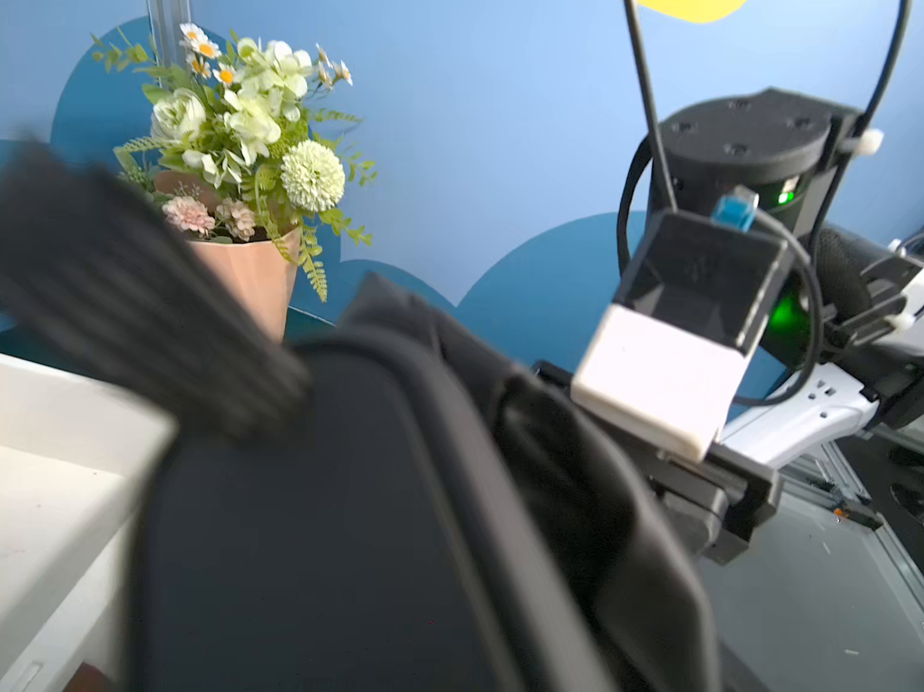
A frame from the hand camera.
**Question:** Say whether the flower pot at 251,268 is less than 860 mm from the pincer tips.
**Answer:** yes

